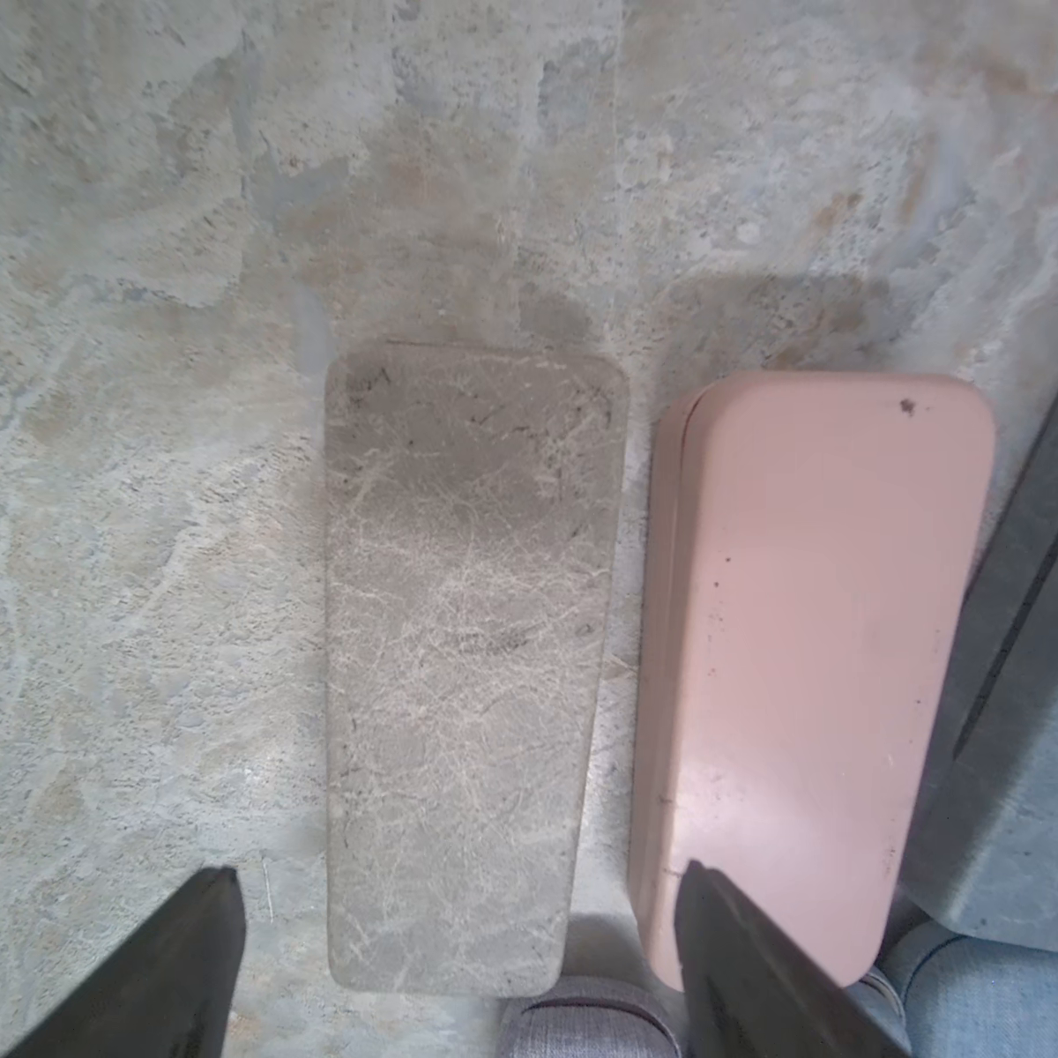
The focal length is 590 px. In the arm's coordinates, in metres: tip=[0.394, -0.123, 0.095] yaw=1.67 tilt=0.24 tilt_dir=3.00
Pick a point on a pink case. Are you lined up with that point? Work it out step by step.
Pink case: pixel (804, 659)
Spot straight below the gripper: (450, 729)
Error right in the image ≈ 0.081 m
Error up in the image ≈ 0.017 m
Image right, in the arm's axes = (cos(yaw), sin(yaw)) = (cos(1.67), sin(1.67)) = (-0.099, 0.995)
Image up, in the arm's axes = (-sin(yaw), cos(yaw)) = (-0.995, -0.099)
Move = error right * image right + error up * image up = 0.081 * (-0.099, 0.995) + 0.017 * (-0.995, -0.099) = (-0.025, 0.079) m
New position = tip + move = (0.394, -0.123) + (-0.025, 0.079) = (0.369, -0.044) m
Distance to move = sqrt((-0.025)^2 + 0.079^2) = 0.083 m
Lined up (within 0.02 m)? 0.083 >= 0.02, so no
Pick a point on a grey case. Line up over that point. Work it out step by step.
Grey case: pixel (465, 676)
Spot straight below the gripper: (450, 729)
Error right in the image ≈ 0.004 m
Error up in the image ≈ 0.013 m
Image right, in the arm's axes = (cos(yaw), sin(yaw)) = (cos(1.67), sin(1.67)) = (-0.099, 0.995)
Image up, in the arm's axes = (-sin(yaw), cos(yaw)) = (-0.995, -0.099)
Move = error right * image right + error up * image up = 0.004 * (-0.099, 0.995) + 0.013 * (-0.995, -0.099) = (-0.013, 0.003) m
New position = tip + move = (0.394, -0.123) + (-0.013, 0.003) = (0.381, -0.120) m
Distance to move = sqrt((-0.013)^2 + 0.003^2) = 0.013 m
Already lined up (within 0.02 m)? 0.013 < 0.02, so yes
